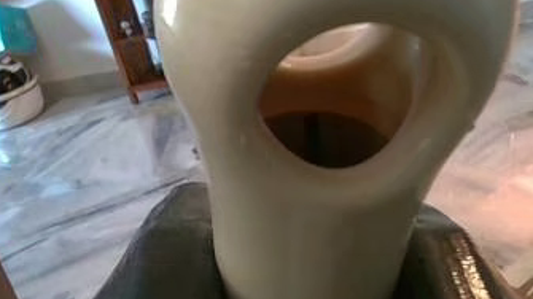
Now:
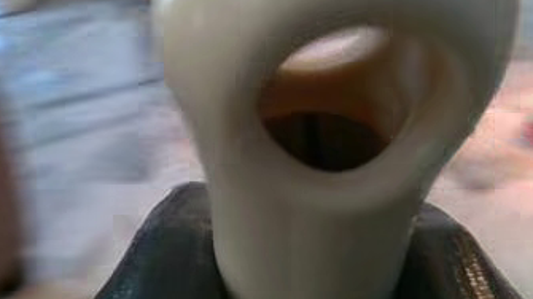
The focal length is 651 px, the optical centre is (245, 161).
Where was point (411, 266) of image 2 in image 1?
on the gripper
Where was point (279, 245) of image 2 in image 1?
on the gripper
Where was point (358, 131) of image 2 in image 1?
on the gripper
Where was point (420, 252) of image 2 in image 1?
on the gripper
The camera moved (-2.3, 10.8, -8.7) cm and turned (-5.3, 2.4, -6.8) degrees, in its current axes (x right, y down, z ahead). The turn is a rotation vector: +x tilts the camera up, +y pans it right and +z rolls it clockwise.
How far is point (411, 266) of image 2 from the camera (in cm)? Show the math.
In image 1: it moves with the camera, so can't triangulate
Depth ~ 7.2 cm
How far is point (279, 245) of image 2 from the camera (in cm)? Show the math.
In image 1: it moves with the camera, so can't triangulate
Depth ~ 6.2 cm
